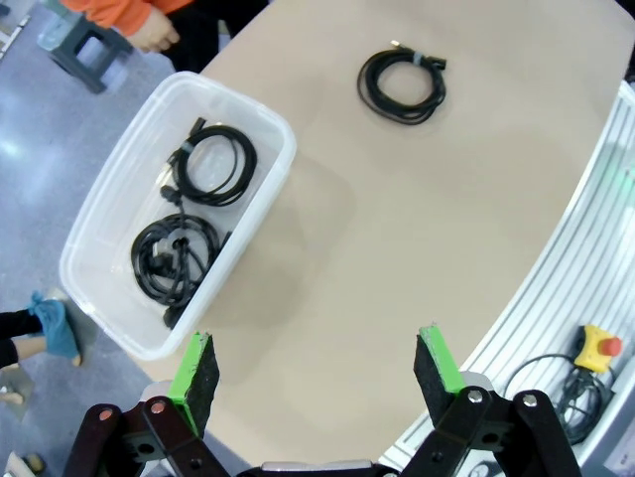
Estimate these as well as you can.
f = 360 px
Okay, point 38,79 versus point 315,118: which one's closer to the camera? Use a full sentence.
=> Of point 38,79 and point 315,118, the lower depth value goes to point 315,118.
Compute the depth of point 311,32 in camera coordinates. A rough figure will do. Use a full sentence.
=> Seen from the camera, point 311,32 lies at a depth of 522 millimetres.
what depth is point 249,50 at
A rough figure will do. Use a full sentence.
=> From where the picture was taken, point 249,50 is about 529 millimetres away.
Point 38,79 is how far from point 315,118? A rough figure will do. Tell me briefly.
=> As the crow flies, point 315,118 to point 38,79 is 2323 millimetres.
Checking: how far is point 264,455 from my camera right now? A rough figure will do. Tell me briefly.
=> The distance from the camera to point 264,455 is 474 millimetres.
